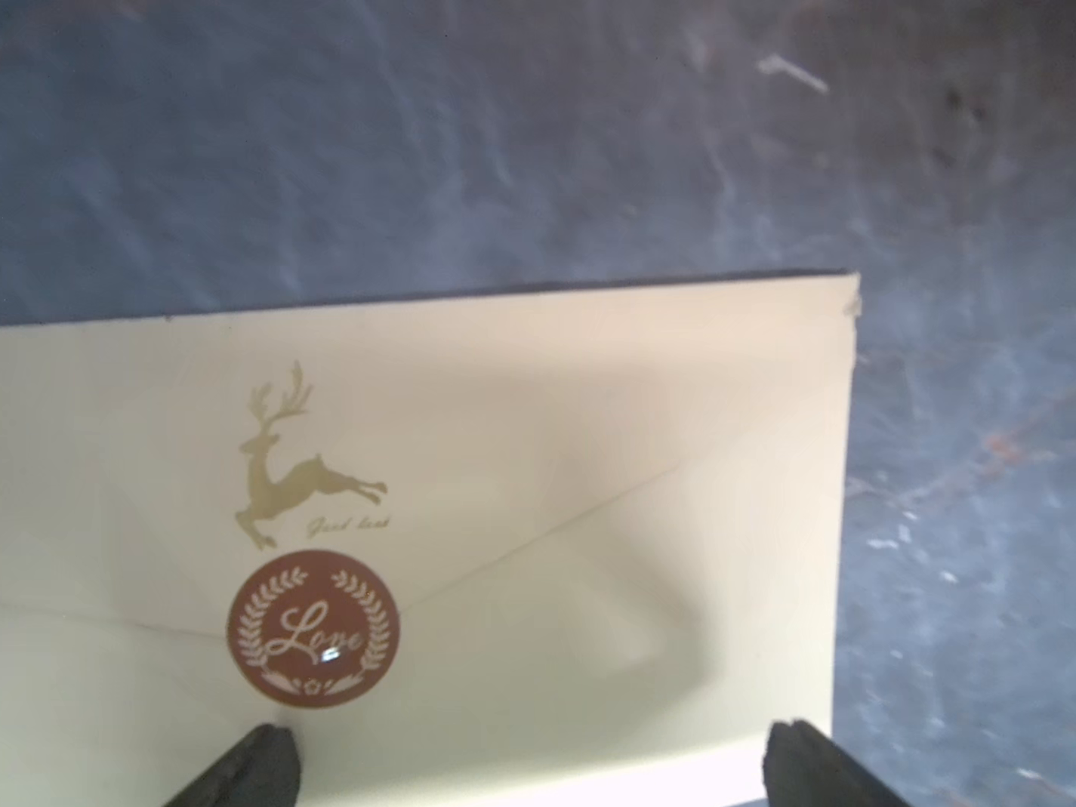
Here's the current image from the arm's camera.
### If the round brown seal were slid sideways to the nearer side edge of the photo, which edge would it reach, left or right?
left

### If I drag the round brown seal straight toward the envelope, which way does it move in the image, right or left?
right

